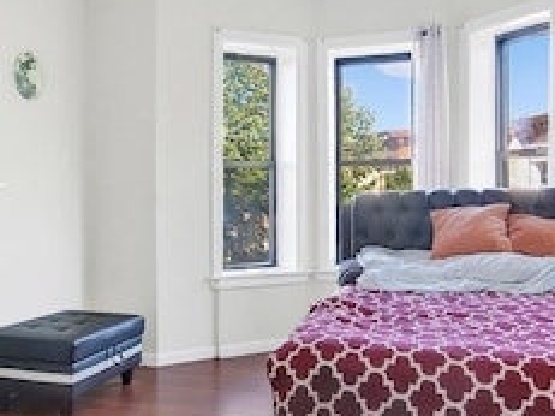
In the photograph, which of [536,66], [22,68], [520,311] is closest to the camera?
[520,311]

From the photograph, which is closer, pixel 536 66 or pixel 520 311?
pixel 520 311

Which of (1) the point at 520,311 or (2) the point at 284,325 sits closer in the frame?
(1) the point at 520,311

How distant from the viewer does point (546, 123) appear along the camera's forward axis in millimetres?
4450

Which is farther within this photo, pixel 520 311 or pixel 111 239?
pixel 111 239

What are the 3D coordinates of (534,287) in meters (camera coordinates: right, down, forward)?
(1.18, 0.37, 3.20)

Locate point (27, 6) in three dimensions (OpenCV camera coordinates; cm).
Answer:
(-151, -121, 393)

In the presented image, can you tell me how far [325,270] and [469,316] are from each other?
106 inches

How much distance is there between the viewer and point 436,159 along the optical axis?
15.8 ft

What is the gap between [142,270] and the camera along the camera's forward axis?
179 inches

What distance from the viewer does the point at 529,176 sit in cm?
456

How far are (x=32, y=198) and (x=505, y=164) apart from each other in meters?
3.14

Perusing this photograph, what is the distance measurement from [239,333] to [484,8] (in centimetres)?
285

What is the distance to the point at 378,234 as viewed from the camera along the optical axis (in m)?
4.25

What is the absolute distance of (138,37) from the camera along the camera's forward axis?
4.57 m

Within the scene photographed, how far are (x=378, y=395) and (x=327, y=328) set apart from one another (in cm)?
39

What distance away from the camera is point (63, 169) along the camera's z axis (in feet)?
14.2

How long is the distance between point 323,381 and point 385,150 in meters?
3.56

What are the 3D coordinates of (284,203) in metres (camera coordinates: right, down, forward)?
(0.04, -0.04, 5.17)

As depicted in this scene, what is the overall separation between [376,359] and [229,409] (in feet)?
6.70

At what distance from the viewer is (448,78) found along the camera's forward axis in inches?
191

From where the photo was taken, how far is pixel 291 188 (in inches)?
203

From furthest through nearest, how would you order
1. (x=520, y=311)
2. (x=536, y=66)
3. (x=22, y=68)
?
(x=536, y=66), (x=22, y=68), (x=520, y=311)
